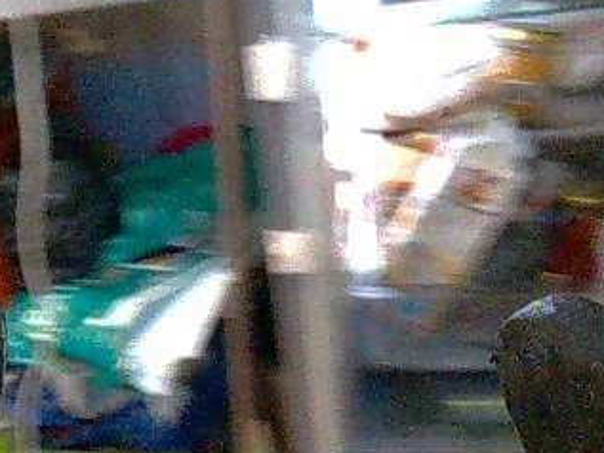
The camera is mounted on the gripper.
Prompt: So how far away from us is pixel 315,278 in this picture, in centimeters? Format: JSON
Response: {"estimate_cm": 59.5}

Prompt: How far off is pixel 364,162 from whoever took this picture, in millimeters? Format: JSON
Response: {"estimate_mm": 744}

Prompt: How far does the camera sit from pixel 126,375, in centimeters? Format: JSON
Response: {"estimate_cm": 74.9}

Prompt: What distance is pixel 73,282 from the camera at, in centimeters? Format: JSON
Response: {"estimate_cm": 83.2}

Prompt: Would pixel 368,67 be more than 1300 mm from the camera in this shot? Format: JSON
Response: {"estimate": false}

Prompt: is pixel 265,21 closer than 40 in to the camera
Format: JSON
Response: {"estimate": true}

